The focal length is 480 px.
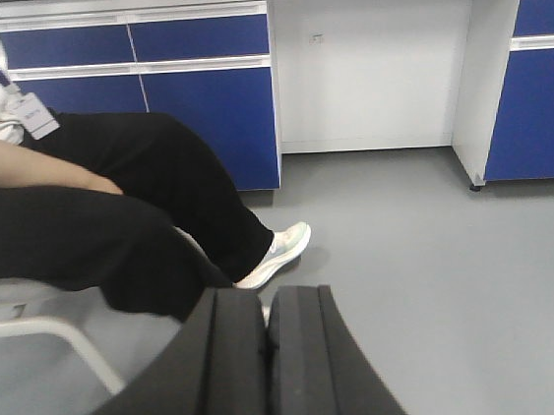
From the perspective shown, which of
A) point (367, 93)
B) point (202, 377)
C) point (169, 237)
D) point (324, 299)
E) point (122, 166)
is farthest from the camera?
point (367, 93)

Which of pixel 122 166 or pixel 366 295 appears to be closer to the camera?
pixel 122 166

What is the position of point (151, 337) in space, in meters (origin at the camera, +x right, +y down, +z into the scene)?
(-0.316, 0.327, 1.218)

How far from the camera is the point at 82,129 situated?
2.903ft

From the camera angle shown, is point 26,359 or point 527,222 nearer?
point 26,359

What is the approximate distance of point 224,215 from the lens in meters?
1.118

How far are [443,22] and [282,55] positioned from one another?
537mm

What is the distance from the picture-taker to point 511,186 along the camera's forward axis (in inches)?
65.48

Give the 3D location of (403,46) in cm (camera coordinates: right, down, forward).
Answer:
(42.9, -54.6, 165.9)

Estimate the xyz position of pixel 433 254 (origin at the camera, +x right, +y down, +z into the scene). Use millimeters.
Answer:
(449, 136, 1418)

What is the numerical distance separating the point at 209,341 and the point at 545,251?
150.9cm

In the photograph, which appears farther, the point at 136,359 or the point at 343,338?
the point at 136,359

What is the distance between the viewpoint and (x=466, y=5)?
5.181ft

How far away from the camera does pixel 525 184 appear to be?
1661 mm

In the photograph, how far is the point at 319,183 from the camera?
1.771 m

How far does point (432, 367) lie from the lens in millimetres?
1103

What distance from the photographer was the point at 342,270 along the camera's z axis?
1.383m

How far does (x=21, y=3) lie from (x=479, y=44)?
1.334 m

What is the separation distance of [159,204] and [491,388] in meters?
0.796

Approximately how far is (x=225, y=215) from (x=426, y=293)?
1.891ft

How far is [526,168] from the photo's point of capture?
152.7cm

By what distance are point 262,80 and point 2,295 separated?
90.6 centimetres

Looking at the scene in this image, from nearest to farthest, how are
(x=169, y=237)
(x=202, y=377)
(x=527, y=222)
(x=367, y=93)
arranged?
(x=202, y=377) → (x=169, y=237) → (x=527, y=222) → (x=367, y=93)
